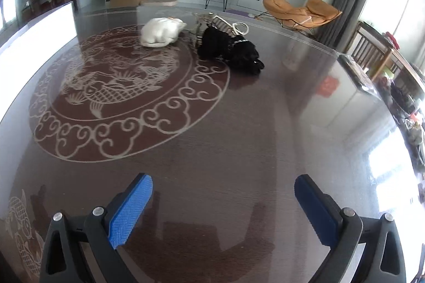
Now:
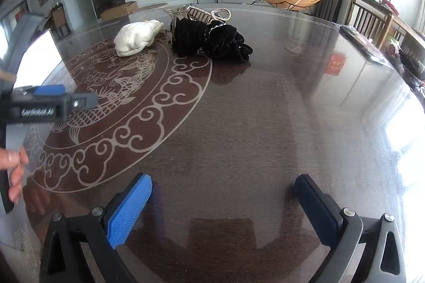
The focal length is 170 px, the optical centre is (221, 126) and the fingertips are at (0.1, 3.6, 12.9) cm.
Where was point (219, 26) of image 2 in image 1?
[242, 41]
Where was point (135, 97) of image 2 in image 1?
[161, 86]
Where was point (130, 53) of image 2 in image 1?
[155, 45]
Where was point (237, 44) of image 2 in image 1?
[254, 59]
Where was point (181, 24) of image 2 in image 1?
[209, 31]
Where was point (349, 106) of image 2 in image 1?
[335, 129]
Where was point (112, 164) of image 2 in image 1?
[139, 141]
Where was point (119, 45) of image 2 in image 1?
[145, 36]
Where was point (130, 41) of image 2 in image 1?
[157, 35]
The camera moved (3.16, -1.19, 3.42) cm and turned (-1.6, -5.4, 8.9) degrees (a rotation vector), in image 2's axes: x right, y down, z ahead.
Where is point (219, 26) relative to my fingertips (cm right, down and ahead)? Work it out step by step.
Match in image 1: (242, 41)
Lens distortion: large, but it mostly cancels out here
Corrected for the turn = (242, 41) rotated by (1.6, 5.4, -8.9) degrees = (245, 30)
Parallax in x = 245 − 219 = 26 px
Pixels from centre = 245 − 221 = 24 px
Depth = (focal length × move right − pixels from centre × move ahead) ÷ parallax = (170 × 3.16 − 24 × 3.42) ÷ 26 = (537.2 − 82.08) ÷ 26 = 455.12 ÷ 26 = 17.5 cm
Right of the camera ≈ -0.3 cm
Down from the camera ≈ -11.7 cm
Offset = (right, down, depth) − fingertips = (-0.3, -11.7, 17.5) − (0.1, 3.6, 12.9) = (-0.4, -15.3, 4.6) cm
Between the fingers? no
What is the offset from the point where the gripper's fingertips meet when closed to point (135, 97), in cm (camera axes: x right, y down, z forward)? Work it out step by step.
Match in image 1: (161, 86)
Lens distortion: too large to triangulate
Estimated depth ≈ 16.4 cm
Right of the camera ≈ -9.3 cm
Down from the camera ≈ -3.2 cm
Offset = (right, down, depth) − fingertips = (-9.3, -3.2, 16.4) − (0.1, 3.6, 12.9) = (-9.4, -6.8, 3.5) cm
Between the fingers? no
